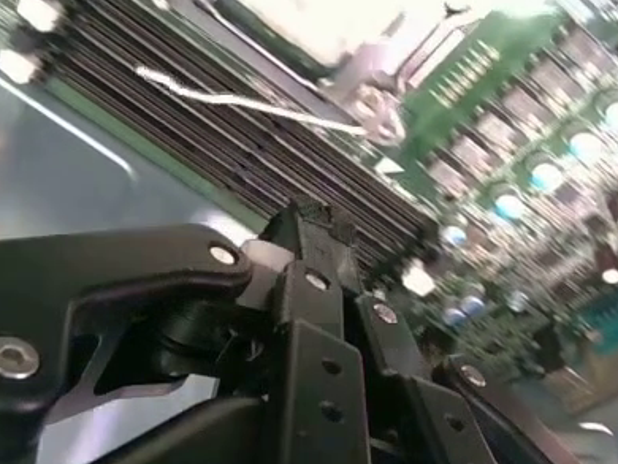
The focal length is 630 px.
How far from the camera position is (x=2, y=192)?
8.29 inches

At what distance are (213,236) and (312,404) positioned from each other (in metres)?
0.044

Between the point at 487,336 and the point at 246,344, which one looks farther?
the point at 487,336

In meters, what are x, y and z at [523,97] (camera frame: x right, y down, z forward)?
(0.062, -0.039, 0.188)

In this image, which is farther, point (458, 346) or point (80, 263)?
point (458, 346)

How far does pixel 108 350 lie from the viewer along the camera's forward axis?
0.309 ft

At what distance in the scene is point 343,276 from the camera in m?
0.131

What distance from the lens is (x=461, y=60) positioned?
190mm

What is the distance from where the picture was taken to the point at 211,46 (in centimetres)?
19.5

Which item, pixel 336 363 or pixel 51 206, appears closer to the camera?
pixel 336 363

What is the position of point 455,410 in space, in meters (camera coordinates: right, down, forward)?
(0.022, 0.027, 0.095)

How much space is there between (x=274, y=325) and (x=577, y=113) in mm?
135

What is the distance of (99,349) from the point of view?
0.300 ft

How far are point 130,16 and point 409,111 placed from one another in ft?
0.297

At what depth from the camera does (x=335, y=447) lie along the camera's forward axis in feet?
0.244

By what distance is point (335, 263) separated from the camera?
13.3cm

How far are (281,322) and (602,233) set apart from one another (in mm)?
156

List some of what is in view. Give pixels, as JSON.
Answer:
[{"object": "thin white wire", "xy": [238, 100]}]
